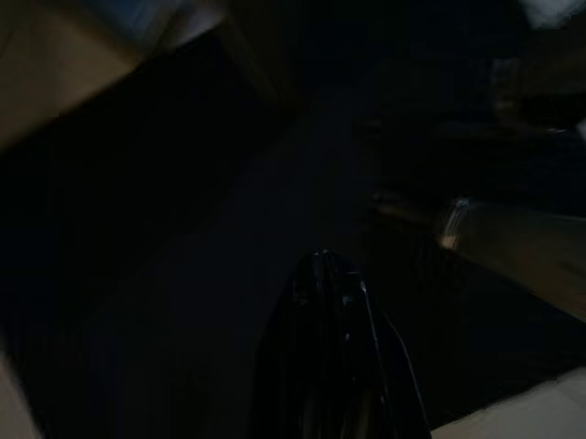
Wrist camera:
In camera coordinates, point (15,15) has a depth of eight hundred twenty-six millimetres.
In camera coordinates, point (21,92) has a depth of eight hundred thirty millimetres.
In camera coordinates, point (363,425) has a depth of sixty-five millimetres.
In camera coordinates, point (352,423) has a depth of sixty-five millimetres.
